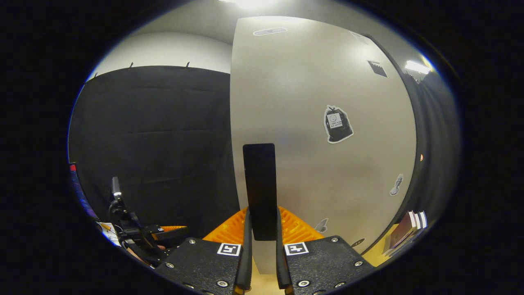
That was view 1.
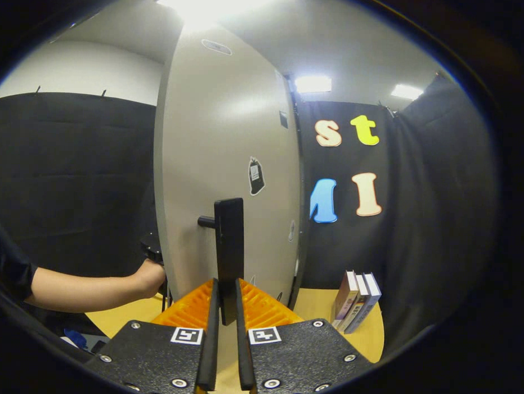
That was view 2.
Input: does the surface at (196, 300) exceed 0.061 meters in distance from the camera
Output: Yes
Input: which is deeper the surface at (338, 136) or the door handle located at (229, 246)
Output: The surface at (338, 136)
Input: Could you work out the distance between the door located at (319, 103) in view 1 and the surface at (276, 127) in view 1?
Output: 0.062 meters
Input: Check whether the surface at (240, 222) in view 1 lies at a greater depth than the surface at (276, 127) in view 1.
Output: No
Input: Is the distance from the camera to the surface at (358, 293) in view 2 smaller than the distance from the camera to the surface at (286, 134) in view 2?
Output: No
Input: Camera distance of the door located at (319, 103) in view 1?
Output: 0.137 meters
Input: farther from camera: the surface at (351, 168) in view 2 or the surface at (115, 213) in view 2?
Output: The surface at (351, 168) in view 2
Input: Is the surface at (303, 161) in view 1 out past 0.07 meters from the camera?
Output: Yes
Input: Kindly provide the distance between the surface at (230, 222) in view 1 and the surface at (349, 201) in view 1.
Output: 0.138 meters
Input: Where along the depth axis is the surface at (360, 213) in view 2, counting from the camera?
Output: 0.940 meters
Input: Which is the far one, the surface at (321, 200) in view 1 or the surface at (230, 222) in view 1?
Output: The surface at (321, 200) in view 1
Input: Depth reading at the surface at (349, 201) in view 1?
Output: 0.123 meters
